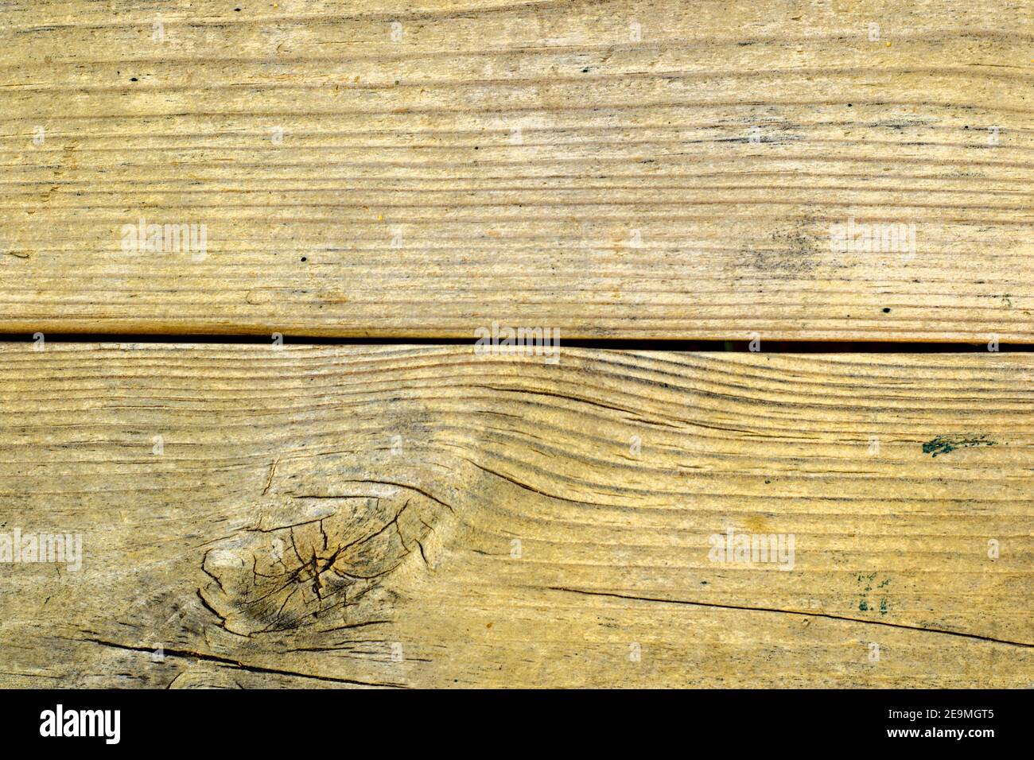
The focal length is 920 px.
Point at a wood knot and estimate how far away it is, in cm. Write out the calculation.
Position in the image: (320, 557)
Edges: (205, 605), (448, 508)
Size in the image = sqrt((448 - 205)^2 + (605 - 508)^2) = 262 px
True size: about 5.3 cm
Depth = focal length * true size / size in the image = 920 * 5.3 / 262 = 18.6 cm
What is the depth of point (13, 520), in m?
0.19
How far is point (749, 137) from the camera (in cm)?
18.7
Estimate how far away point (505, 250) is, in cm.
18.8
